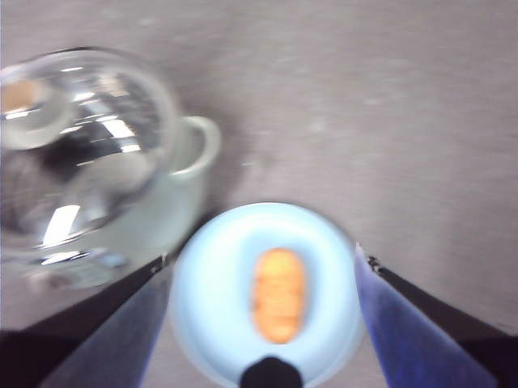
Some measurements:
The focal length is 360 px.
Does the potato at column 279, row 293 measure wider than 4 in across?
Nope
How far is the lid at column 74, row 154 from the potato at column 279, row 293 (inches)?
Around 12.6 in.
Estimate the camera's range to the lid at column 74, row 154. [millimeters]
468 mm.
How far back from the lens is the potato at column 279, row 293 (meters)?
0.347 m or so.
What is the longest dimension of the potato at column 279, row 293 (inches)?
It comes to about 3.5 in.
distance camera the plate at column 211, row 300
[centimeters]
Estimated at 40.2 cm.
